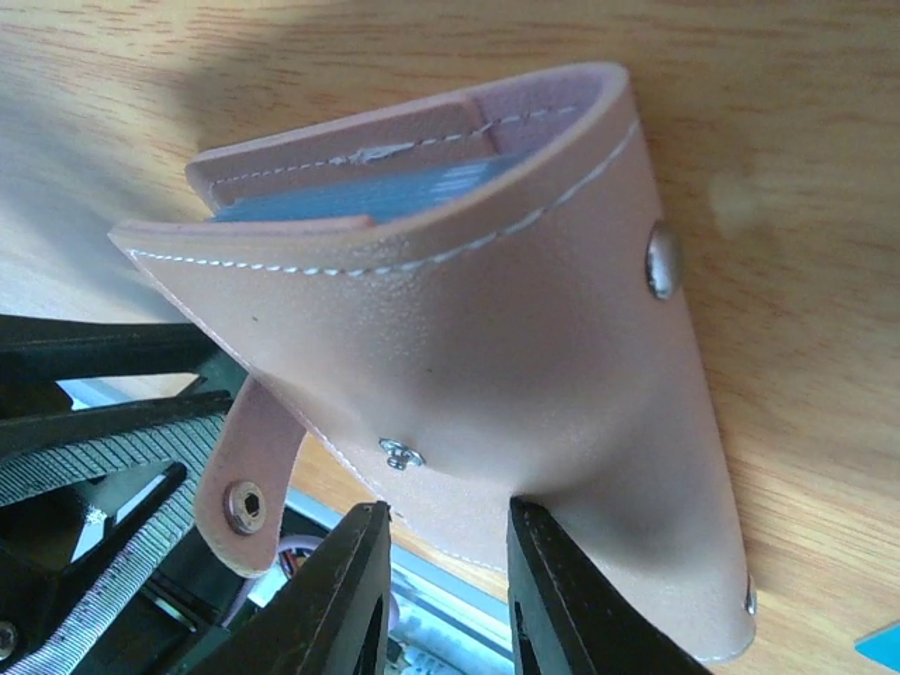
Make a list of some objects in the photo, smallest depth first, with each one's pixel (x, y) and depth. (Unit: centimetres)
1. pink leather pouch: [483, 348], 5.7 cm
2. blue plastic card: [384, 198], 5.7 cm

